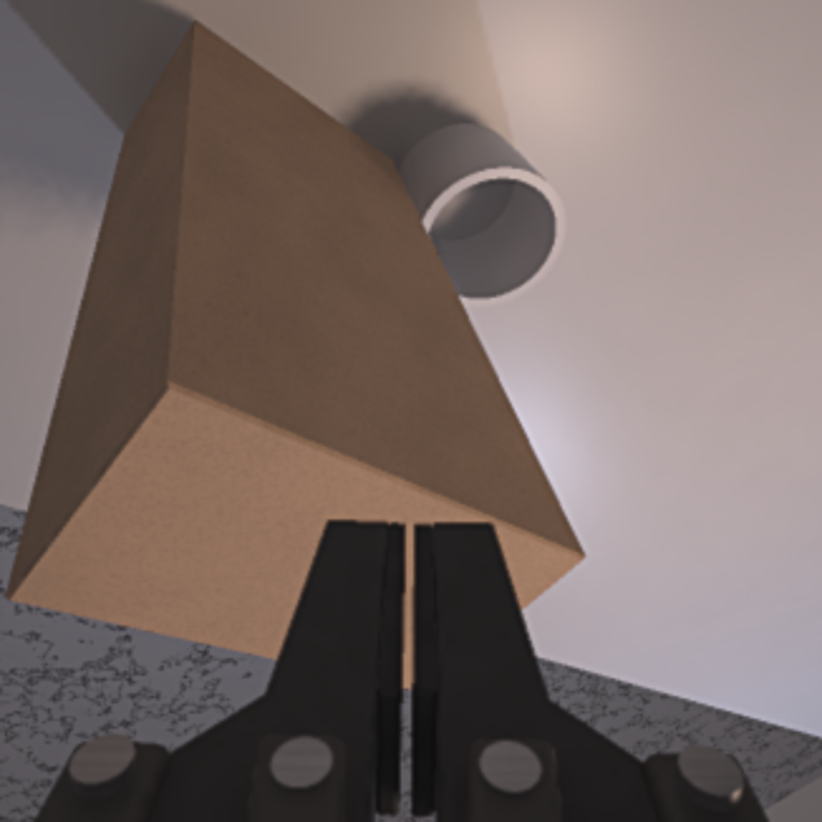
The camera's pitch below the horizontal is 46 degrees.
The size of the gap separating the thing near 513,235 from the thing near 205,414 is 4 mm.
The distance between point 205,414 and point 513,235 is 276 mm.
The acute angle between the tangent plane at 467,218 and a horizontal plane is 0 degrees.
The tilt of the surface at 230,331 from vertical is 0 degrees.
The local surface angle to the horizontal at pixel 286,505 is 0 degrees.
